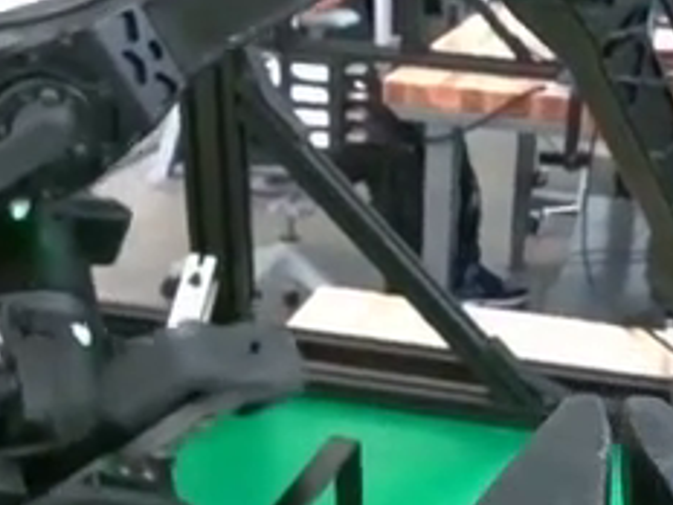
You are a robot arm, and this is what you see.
### Tell me how far into the scene the surface at [485, 367] sits, measured from the camera. Give it in millimetres.
663 mm.

### Tell me how far into the scene the surface at [494, 497] sits, measured from the camera. Give it in millimetres.
77 mm.

### Tell me how far into the scene the surface at [239, 76] sits, measured from the camera. Give it in millimetres.
641 mm.

### Tell me how far into the scene the surface at [152, 18] sits, measured from the camera. Give it in millimetres.
373 mm.

### Tell me how far into the scene the surface at [419, 361] sits, measured from the camera. Give it in millimetres.
733 mm.

### Tell me how far into the scene the surface at [509, 271] sits, measured from the camera. Give it in millimetres.
2469 mm.

### How far away from the viewer does the surface at [317, 56] sit (millimetres)?
Its depth is about 1822 mm.

